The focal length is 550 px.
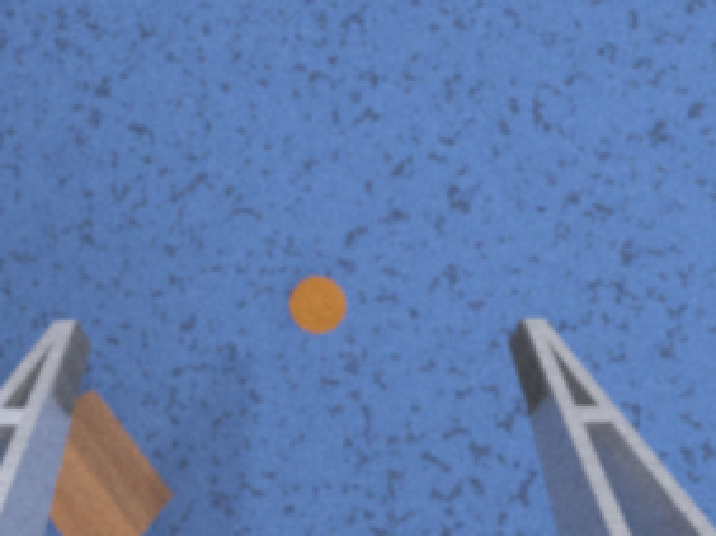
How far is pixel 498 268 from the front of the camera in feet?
0.75

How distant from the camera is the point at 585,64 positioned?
8.78 inches

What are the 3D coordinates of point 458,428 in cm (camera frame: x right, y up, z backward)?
(3.8, -6.1, -23.2)

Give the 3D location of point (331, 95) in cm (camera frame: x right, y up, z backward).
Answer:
(-1.2, 7.3, -22.6)

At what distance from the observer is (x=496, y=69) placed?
22.4cm

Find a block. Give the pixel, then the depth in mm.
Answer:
[102, 486], 202 mm

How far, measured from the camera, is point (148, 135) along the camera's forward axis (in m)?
0.23

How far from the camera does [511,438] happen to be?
9.11 inches

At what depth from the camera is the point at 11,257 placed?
0.765 ft

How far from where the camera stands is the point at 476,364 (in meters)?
0.23

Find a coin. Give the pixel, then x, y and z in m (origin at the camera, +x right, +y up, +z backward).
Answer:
(318, 306), at (-0.017, -0.015, -0.229)

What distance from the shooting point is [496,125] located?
0.23 meters
